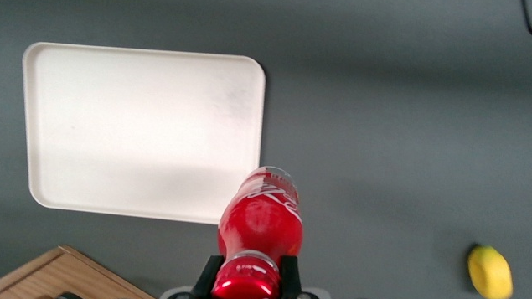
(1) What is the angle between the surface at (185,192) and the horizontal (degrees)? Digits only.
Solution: 0
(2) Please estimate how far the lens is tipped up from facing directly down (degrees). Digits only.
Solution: 6
